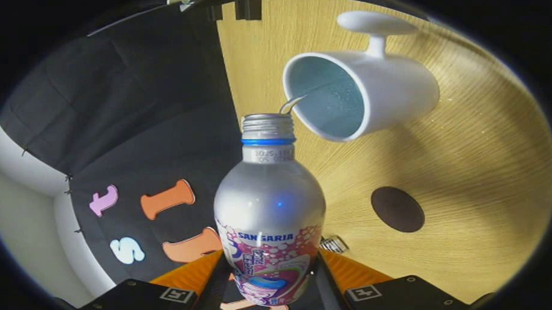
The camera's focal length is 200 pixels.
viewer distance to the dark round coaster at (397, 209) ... 20.3 centimetres.
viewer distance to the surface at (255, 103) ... 45.9 centimetres.
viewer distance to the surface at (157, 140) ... 65.2 centimetres.
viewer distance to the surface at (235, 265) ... 10.0 centimetres.
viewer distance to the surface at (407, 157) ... 15.9 centimetres.
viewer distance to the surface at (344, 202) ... 33.3 centimetres.
